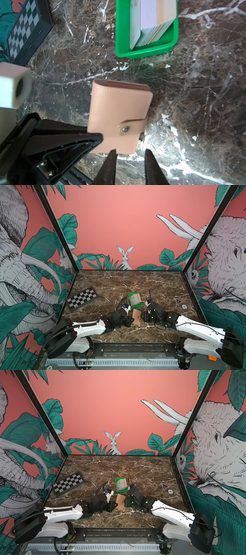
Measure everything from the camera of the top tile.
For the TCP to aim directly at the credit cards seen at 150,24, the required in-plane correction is 3.2 centimetres to the right and 10.6 centimetres up.
